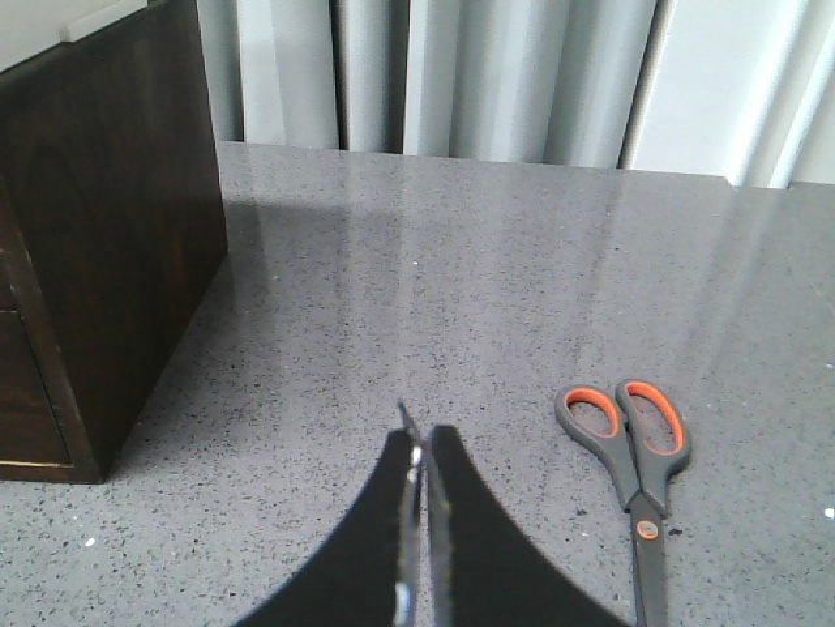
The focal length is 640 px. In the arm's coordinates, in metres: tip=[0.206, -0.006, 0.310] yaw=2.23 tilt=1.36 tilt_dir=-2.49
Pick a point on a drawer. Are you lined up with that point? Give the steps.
Drawer: pixel (30, 436)
Spot straight below the gripper: below the image
Gap right in the image ≈ -0.191 m
Gap up in the image ≈ 0.155 m
Image right, in the arm's axes = (cos(yaw), sin(yaw)) = (cos(2.23), sin(2.23)) = (-0.612, 0.790)
Image up, in the arm's axes = (-sin(yaw), cos(yaw)) = (-0.790, -0.612)
Move = gap right · image right + gap up · image up = -0.191 · (-0.612, 0.790) + 0.155 · (-0.790, -0.612) = (-0.006, -0.246) m
Target = tip + move = (0.206, -0.006) + (-0.006, -0.246) = (0.200, -0.252) m
Distance to move = √((-0.006)² + (-0.246)²) = 0.246 m
Lined up (within 0.02 m)? 0.246 ≥ 0.02, so no
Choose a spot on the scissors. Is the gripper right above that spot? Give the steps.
Scissors: pixel (639, 466)
Spot straight below the gripper: below the image
Gap right in the image ≈ 0.130 m
Gap up in the image ≈ 0.173 m
Image right, in the arm's axes = (cos(yaw), sin(yaw)) = (cos(2.23), sin(2.23)) = (-0.612, 0.790)
Image up, in the arm's axes = (-sin(yaw), cos(yaw)) = (-0.790, -0.612)
Move = gap right · image right + gap up · image up = 0.130 · (-0.612, 0.790) + 0.173 · (-0.790, -0.612) = (-0.216, -0.003) m
Target = tip + move = (0.206, -0.006) + (-0.216, -0.003) = (-0.010, -0.009) m
Distance to move = √((-0.216)² + (-0.003)²) = 0.216 m
Lined up (within 0.02 m)? 0.216 ≥ 0.02, so no
